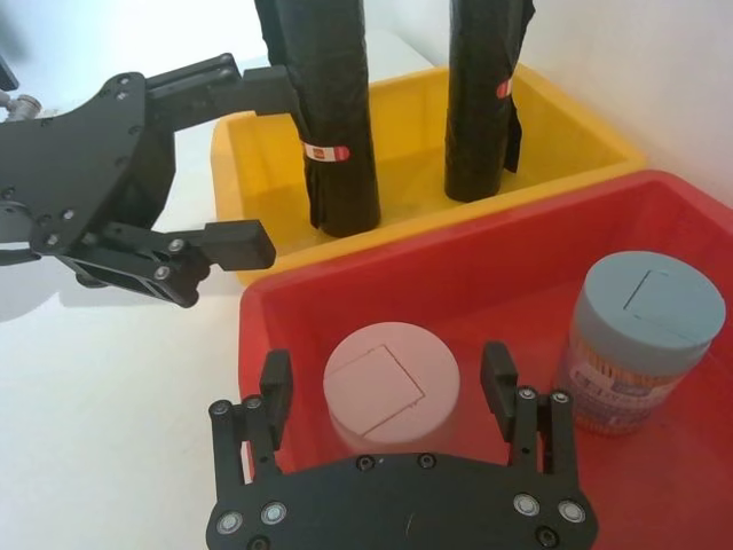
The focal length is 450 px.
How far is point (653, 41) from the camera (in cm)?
27.0
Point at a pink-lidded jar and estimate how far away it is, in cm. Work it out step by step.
Location: (392, 384)
Endpoints: (323, 387), (459, 387)
Span in the image = 459 - 323 = 136 px
Real span ≈ 4.8 cm
Distance from the camera = focal length * real span / span in the image = 450 * 4.8 / 136 = 15.9 cm
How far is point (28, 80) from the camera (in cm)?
74.4
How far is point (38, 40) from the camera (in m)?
0.73
